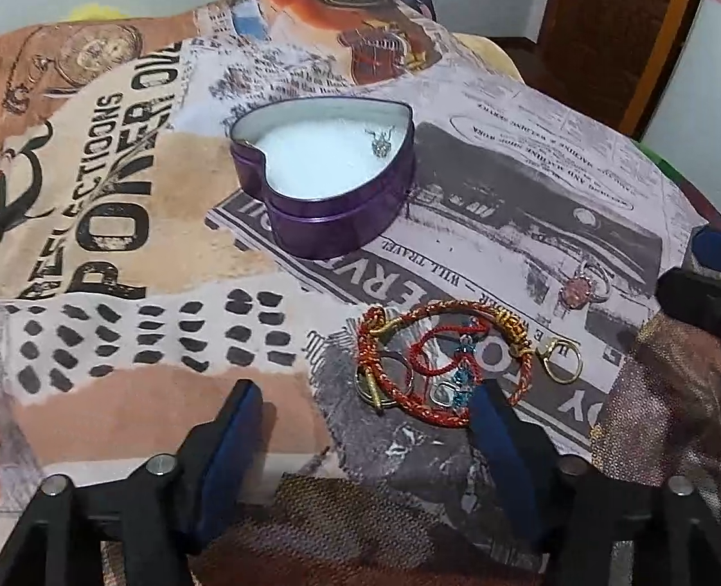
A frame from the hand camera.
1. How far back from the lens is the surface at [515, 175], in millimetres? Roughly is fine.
210 mm
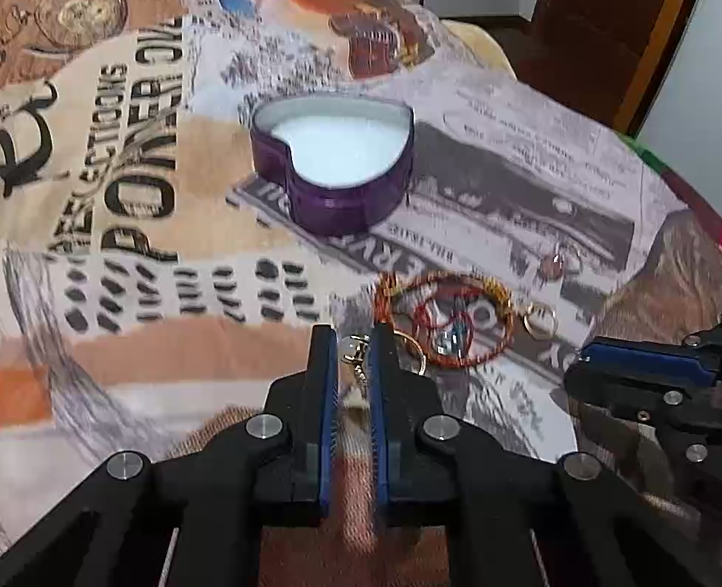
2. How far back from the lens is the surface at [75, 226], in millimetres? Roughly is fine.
199 mm
